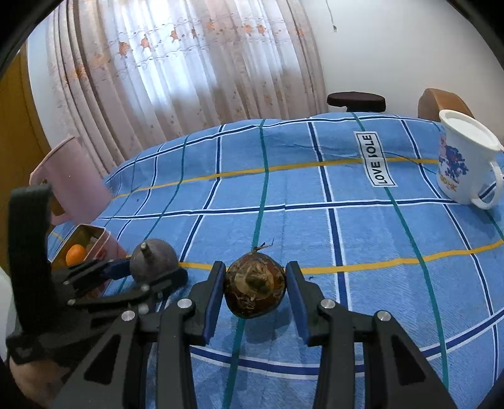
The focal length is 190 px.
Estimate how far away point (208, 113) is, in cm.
112.0
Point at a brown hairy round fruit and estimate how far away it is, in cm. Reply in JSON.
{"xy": [254, 283], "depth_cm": 10.2}
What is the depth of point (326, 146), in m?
0.240
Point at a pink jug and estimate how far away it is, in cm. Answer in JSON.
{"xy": [93, 199], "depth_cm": 34.9}
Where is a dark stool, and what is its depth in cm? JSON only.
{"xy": [356, 101], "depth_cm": 134.3}
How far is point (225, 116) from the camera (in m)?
1.227
